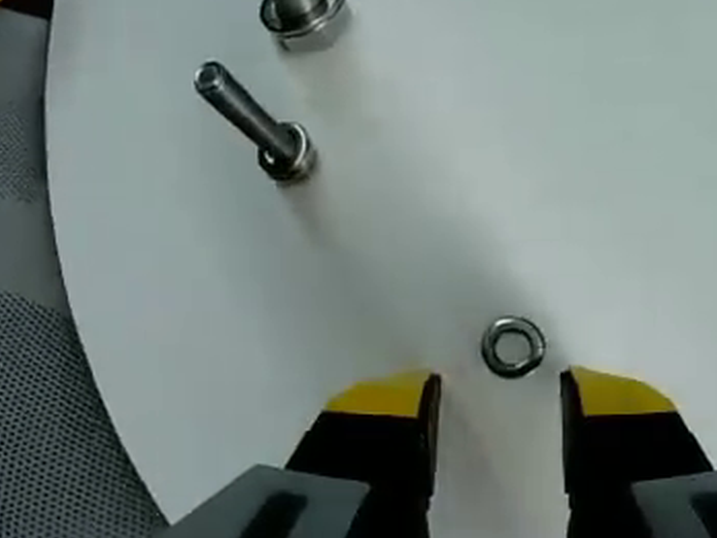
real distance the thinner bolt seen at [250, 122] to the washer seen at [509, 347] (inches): 4
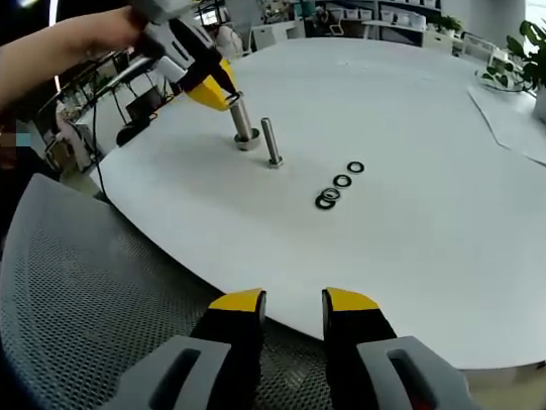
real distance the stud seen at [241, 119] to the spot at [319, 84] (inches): 10
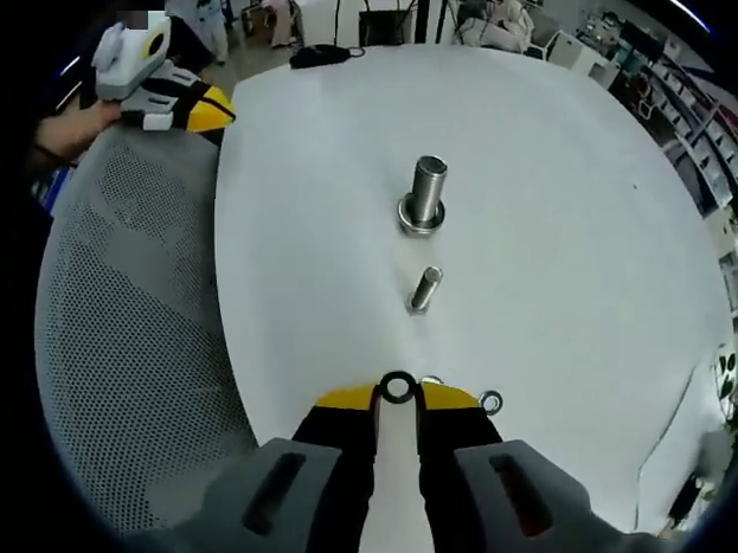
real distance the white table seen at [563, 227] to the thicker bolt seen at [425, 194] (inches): 7
